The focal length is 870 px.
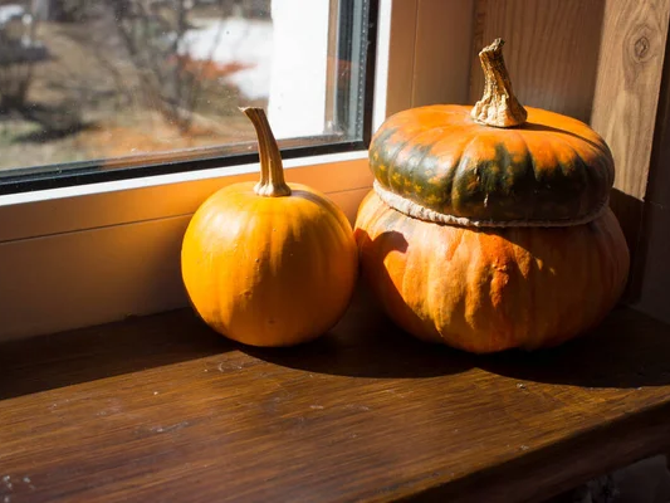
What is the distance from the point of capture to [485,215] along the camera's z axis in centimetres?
92

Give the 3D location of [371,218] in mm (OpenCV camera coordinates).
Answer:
(43, -39, 1026)

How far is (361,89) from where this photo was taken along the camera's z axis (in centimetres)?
118

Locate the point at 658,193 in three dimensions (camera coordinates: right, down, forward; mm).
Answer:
(407, -74, 1101)

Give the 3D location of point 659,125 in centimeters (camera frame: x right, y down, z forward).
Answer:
(39, -15, 106)

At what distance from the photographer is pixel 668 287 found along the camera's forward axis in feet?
3.93

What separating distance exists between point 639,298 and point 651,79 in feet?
0.96

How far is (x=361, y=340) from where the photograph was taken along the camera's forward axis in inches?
40.8

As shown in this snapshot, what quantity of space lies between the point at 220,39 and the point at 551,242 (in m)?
0.47

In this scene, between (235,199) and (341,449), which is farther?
(235,199)

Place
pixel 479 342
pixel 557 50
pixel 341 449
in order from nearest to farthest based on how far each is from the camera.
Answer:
pixel 341 449
pixel 479 342
pixel 557 50

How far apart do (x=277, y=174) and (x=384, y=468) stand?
354 mm

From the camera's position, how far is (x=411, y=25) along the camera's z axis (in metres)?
1.15

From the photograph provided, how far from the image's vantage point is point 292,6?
1.12 meters

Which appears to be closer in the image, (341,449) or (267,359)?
(341,449)

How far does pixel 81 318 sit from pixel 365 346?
34cm

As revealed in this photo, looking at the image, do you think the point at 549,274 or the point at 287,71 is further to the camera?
the point at 287,71

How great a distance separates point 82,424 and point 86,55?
1.36ft

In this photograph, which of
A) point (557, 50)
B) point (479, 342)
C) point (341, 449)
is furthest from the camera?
point (557, 50)

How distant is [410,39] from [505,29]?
131 mm

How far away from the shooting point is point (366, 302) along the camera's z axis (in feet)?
3.80

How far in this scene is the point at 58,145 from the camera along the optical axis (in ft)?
3.30

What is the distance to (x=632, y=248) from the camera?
44.1 inches
